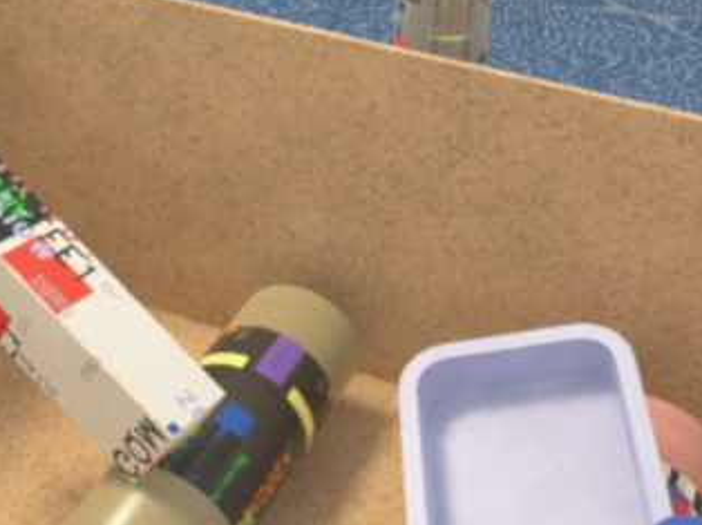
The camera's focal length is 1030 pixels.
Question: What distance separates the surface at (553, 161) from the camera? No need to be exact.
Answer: 505 mm

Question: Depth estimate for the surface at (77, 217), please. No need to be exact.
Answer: 667 mm

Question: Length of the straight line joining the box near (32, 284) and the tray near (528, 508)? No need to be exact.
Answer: 230 mm

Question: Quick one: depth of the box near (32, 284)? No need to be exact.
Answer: 441 mm

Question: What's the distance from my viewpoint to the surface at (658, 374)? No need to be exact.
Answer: 547 mm

